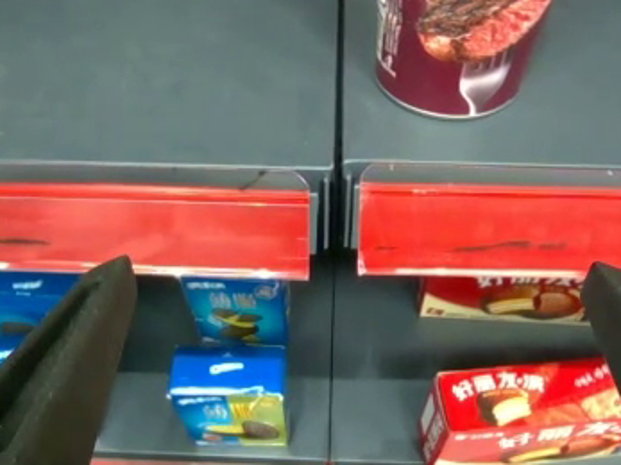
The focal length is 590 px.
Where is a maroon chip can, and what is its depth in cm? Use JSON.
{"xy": [460, 20], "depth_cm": 22.0}
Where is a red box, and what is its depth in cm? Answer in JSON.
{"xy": [512, 415], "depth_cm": 49.5}
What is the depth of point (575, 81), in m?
0.27
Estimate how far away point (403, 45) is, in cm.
23.9
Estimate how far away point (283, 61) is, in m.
0.28
